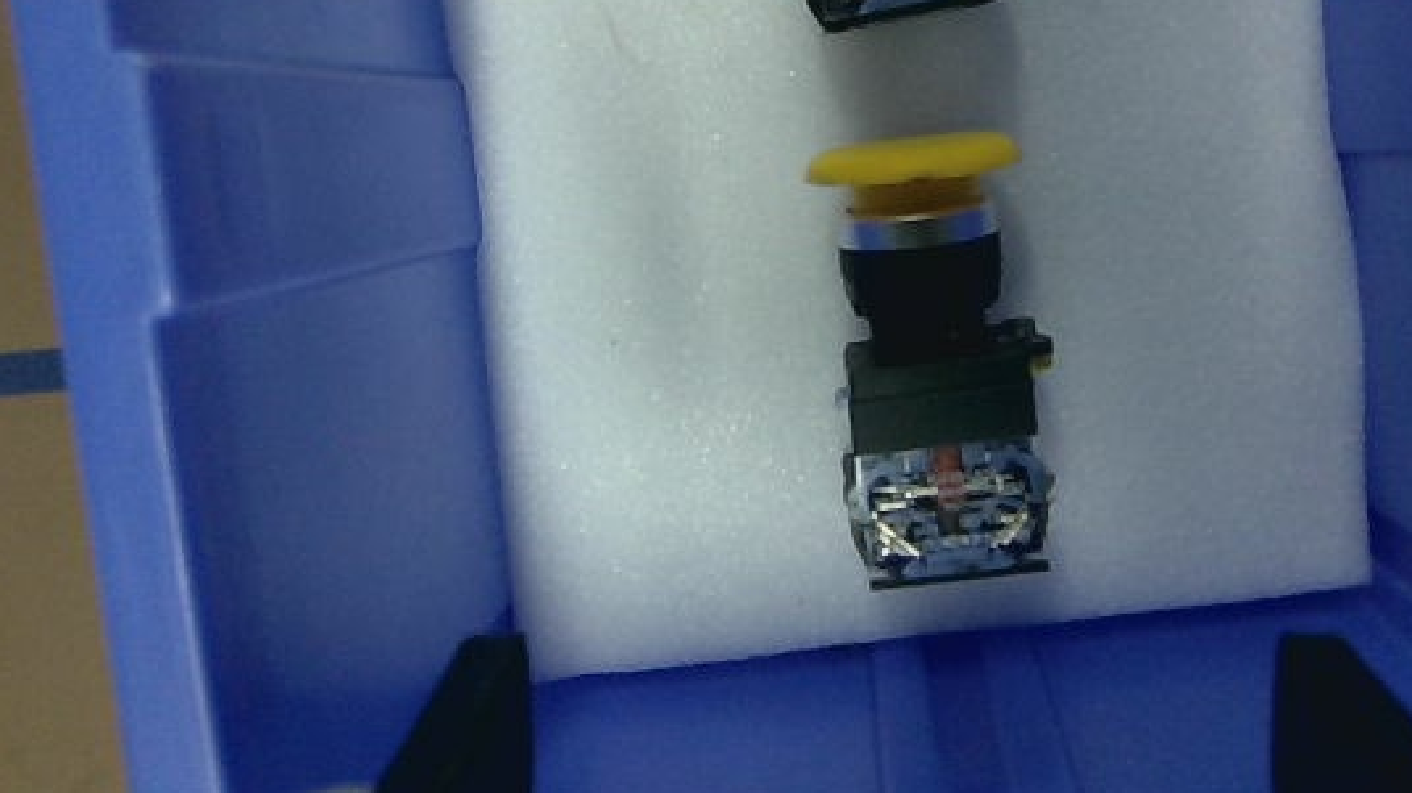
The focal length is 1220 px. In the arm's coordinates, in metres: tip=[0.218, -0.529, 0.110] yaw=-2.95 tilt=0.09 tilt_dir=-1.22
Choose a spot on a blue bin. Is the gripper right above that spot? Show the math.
Blue bin: pixel (246, 104)
Spot straight below the gripper: (896, 539)
Offset right in the image ≈ -0.085 m
Offset up in the image ≈ 0.075 m
Image right, in the arm's axes = (cos(yaw), sin(yaw)) = (cos(-2.95), sin(-2.95)) = (-0.982, -0.190)
Image up, in the arm's axes = (-sin(yaw), cos(yaw)) = (0.190, -0.982)
Move = offset right × image right + offset up × image up = -0.085 × (-0.982, -0.190) + 0.075 × (0.190, -0.982) = (0.098, -0.057) m
New position = tip + move = (0.218, -0.529) + (0.098, -0.057) = (0.316, -0.586) m
Length of the move = √(0.098² + (-0.057)²) = 0.113 m
Lined up (within 0.02 m)? 0.113 ≥ 0.02, so no
